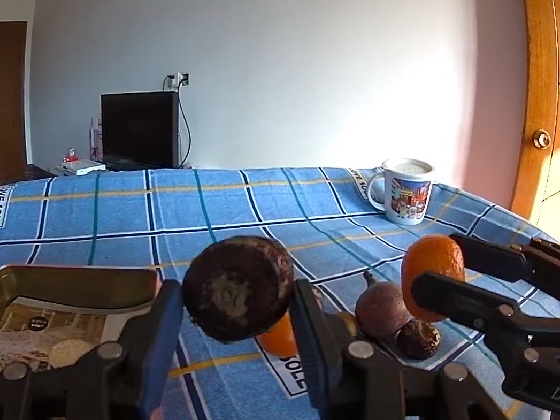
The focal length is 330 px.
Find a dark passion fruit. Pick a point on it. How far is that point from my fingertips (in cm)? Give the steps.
Where the fingertips would meet: at (234, 290), depth ≈ 13.1 cm
Dark passion fruit: at (238, 288), depth ≈ 10.9 cm
Ahead = object depth - fingertip depth = 10.9 - 13.1 = -2.2 cm
Right of the fingertips ≈ 0.1 cm
Down from the fingertips ≈ -0.7 cm
Total distance = √(ahead² + right² + down²) = √((-2.2)² + 0.1² + (-0.7)²) = 2.3 cm
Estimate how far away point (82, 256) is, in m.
0.359
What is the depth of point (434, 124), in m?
1.049
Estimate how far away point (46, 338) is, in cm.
21.9
